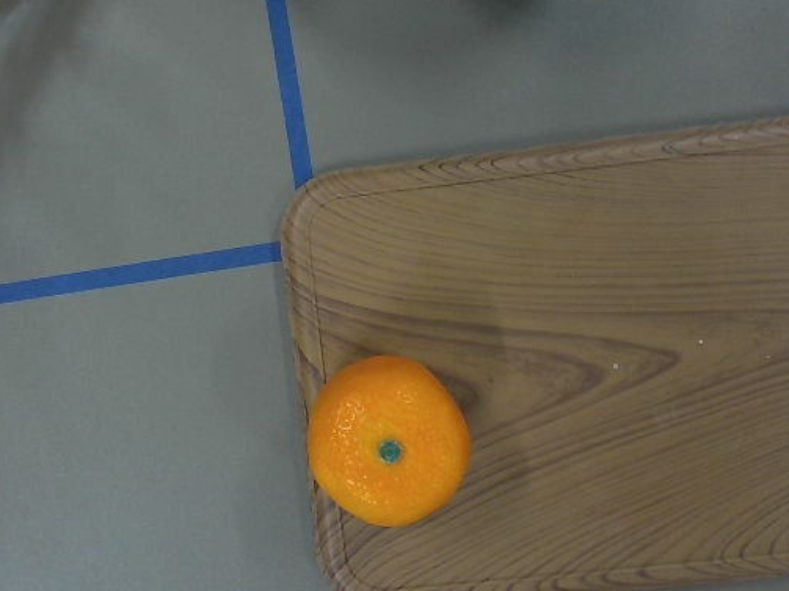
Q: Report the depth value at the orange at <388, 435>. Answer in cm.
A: 29.7
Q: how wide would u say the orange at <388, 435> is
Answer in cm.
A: 6.9
